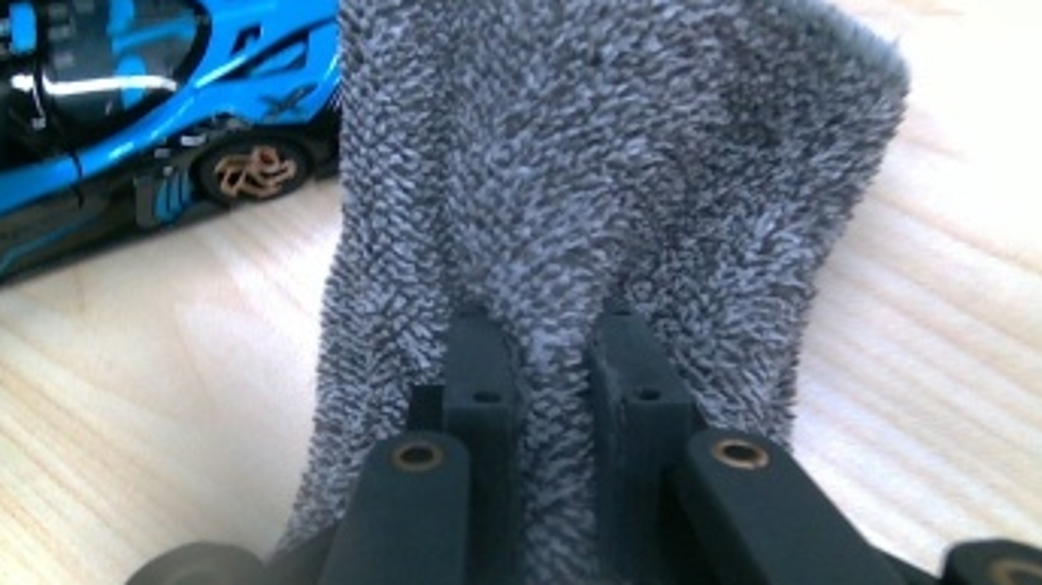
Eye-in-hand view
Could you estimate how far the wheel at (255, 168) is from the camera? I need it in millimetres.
137 mm
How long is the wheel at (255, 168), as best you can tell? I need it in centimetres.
2.2 cm
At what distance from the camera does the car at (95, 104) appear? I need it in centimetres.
13.0 cm
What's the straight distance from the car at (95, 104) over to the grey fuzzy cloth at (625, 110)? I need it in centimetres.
10.8 cm
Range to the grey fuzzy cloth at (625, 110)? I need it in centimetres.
8.0 cm
